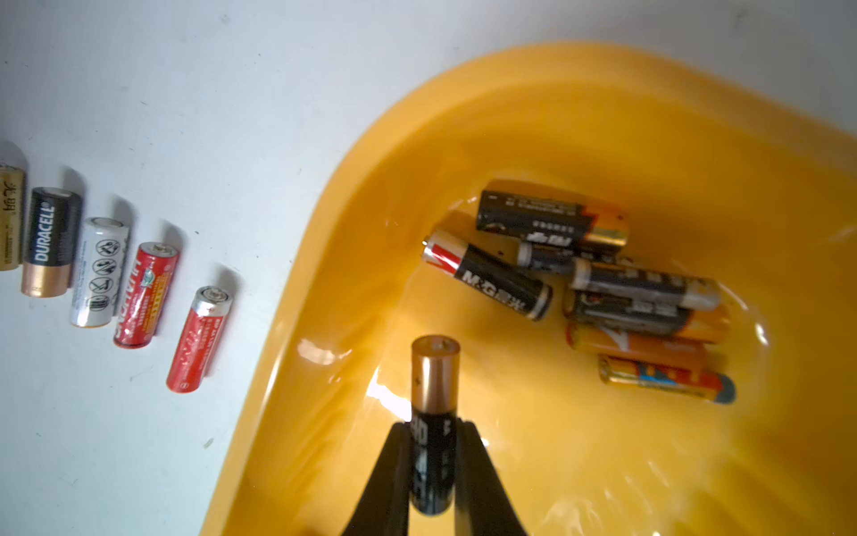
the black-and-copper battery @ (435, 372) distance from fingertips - 3.0 cm
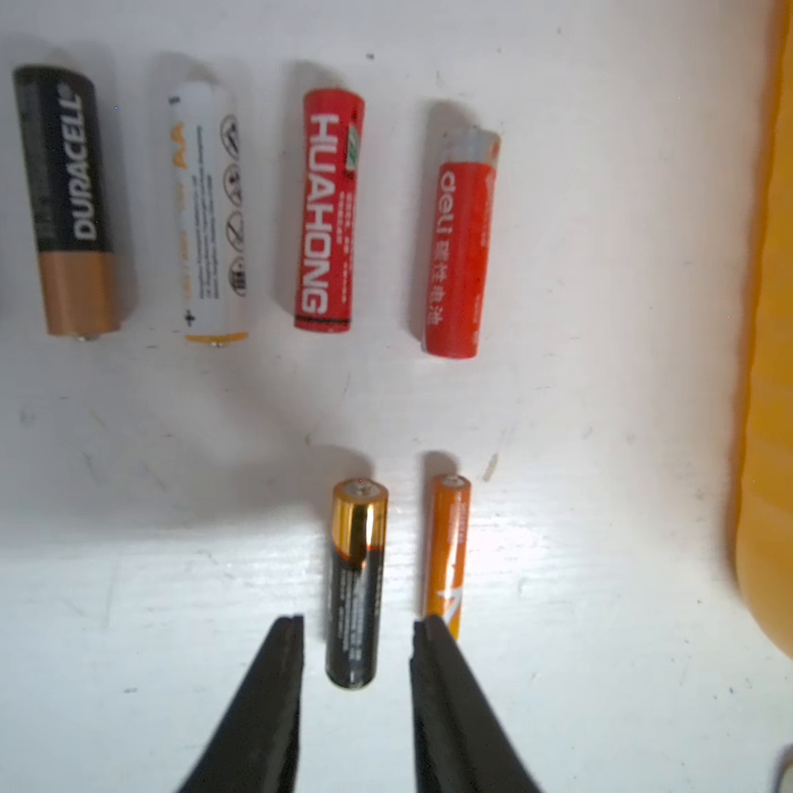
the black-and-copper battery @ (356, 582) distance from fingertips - 1.8 cm
